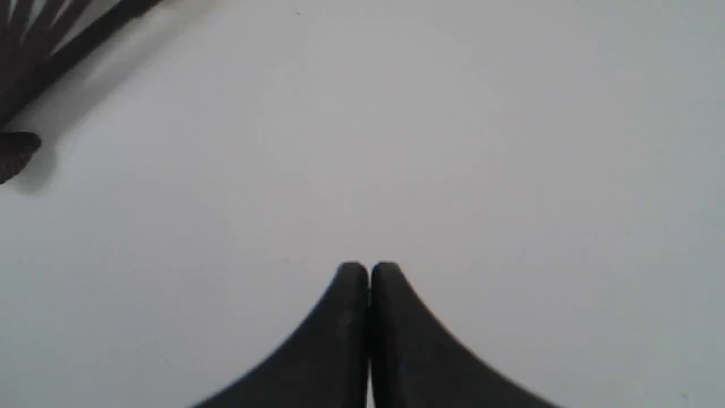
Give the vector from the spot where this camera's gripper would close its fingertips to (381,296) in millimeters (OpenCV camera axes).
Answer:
(2, -7, -24)

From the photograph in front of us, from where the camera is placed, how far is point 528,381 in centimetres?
28.4

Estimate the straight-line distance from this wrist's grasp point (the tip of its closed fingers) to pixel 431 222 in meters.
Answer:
0.168

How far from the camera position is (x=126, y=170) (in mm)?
296

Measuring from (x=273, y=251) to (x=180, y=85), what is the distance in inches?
4.23

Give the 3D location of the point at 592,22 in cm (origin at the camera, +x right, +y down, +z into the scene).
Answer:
(11.9, -8.1, 27.5)

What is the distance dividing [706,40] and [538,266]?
14.7 cm

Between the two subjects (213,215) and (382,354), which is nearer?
(382,354)

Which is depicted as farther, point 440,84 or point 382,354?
point 440,84

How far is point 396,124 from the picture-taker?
285mm

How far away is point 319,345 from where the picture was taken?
79mm

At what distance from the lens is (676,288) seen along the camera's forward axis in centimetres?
27.6

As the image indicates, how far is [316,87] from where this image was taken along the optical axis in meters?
0.287

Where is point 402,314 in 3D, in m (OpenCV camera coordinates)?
(0.006, 0.024, 0.089)

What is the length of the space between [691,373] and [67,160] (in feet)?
1.197

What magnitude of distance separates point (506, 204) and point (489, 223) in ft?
0.045

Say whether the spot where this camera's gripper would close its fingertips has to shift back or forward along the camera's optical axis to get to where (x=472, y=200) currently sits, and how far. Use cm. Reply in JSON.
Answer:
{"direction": "forward", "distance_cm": 16.2}

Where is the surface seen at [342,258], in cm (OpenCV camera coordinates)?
(-1.4, 4.7, 28.9)

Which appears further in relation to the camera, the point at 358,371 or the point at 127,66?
the point at 127,66

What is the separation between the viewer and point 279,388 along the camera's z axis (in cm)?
6.5

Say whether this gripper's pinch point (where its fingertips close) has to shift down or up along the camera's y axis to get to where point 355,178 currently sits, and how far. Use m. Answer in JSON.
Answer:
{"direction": "up", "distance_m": 0.028}

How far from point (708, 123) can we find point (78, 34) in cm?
33.2

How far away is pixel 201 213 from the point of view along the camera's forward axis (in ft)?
0.965

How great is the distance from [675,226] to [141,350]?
0.303 m

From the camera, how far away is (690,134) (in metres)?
0.273
